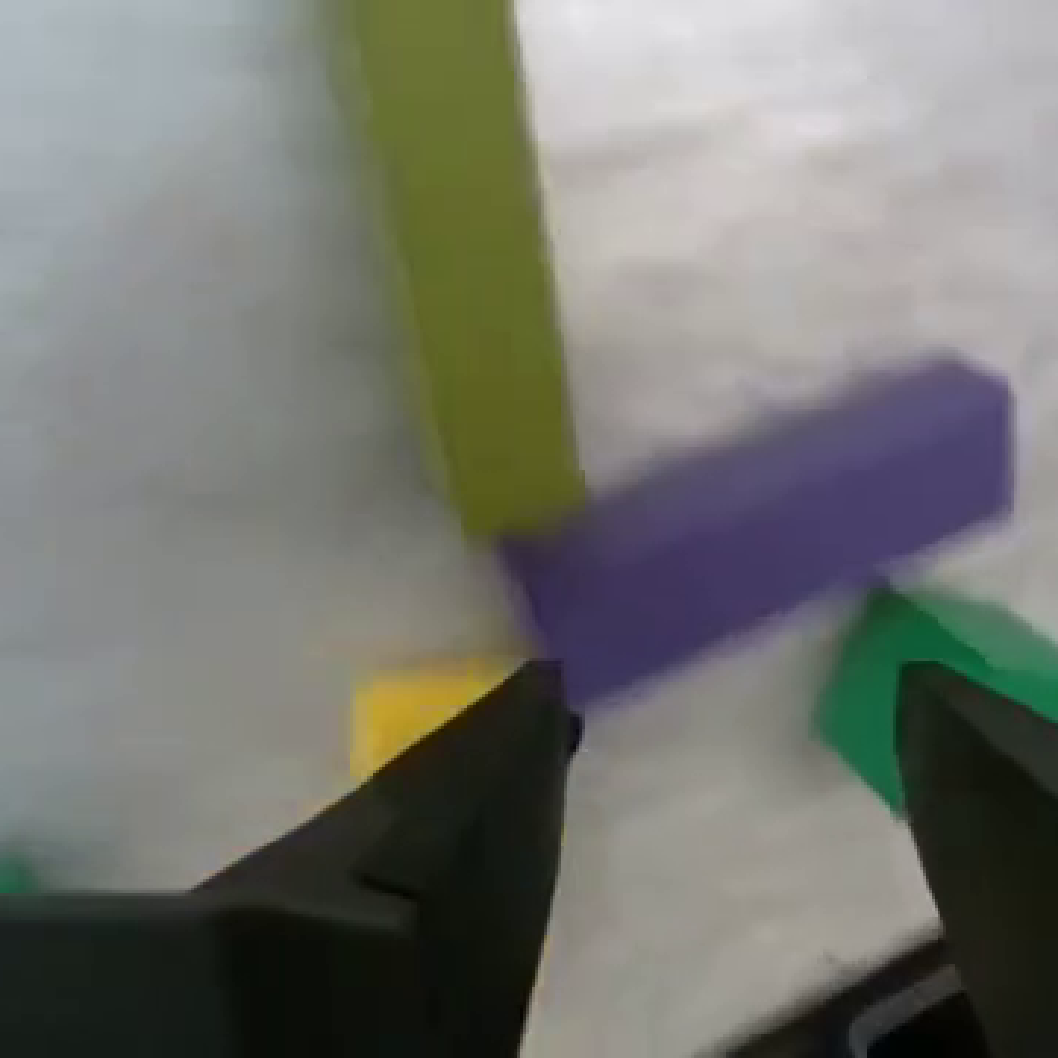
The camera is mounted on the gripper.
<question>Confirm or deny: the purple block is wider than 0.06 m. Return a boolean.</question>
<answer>false</answer>
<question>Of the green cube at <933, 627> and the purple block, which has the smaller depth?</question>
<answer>purple block</answer>
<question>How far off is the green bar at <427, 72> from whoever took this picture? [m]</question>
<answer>0.09</answer>
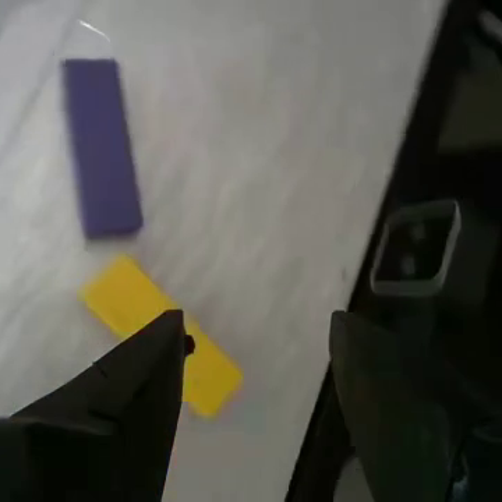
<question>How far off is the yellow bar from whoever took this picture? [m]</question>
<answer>0.19</answer>
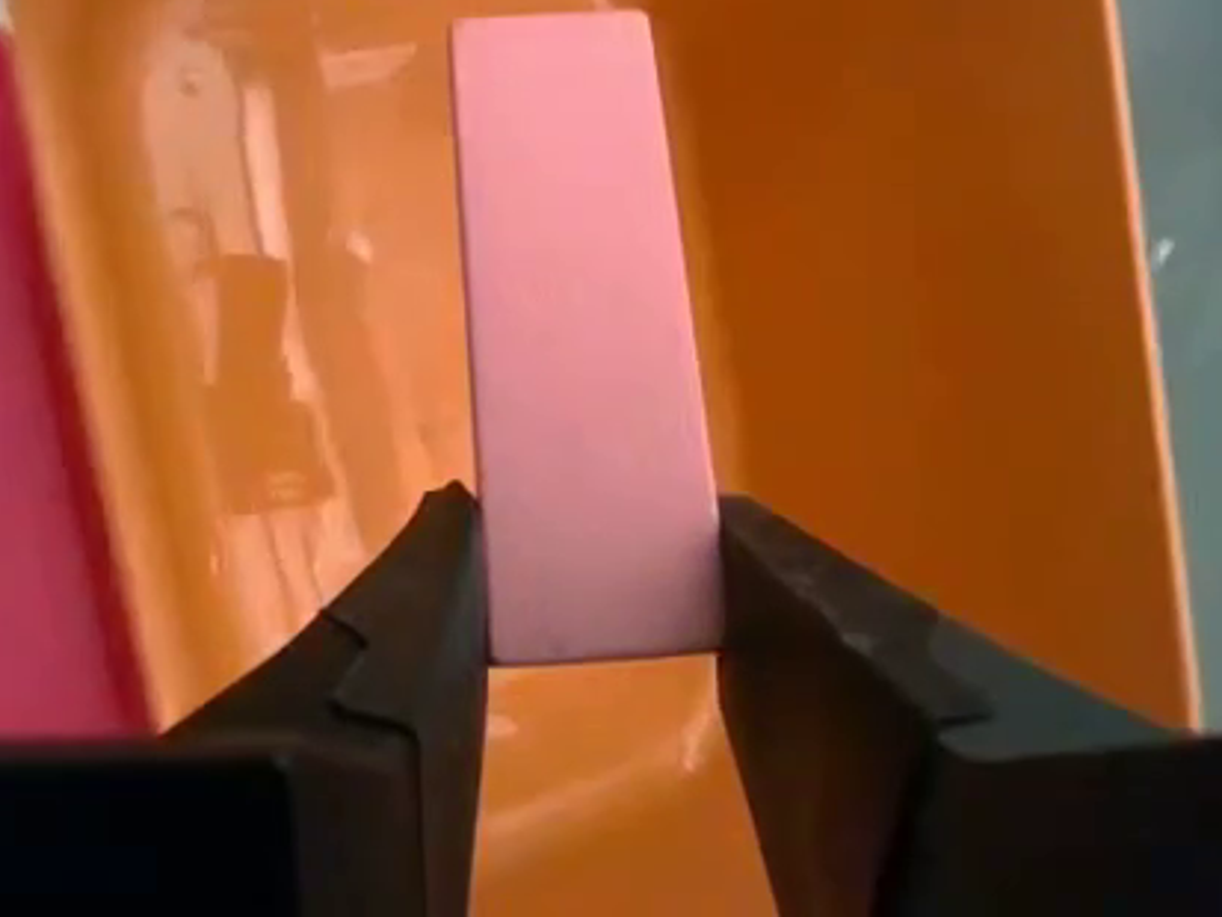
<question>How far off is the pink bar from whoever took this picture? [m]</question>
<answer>0.10</answer>
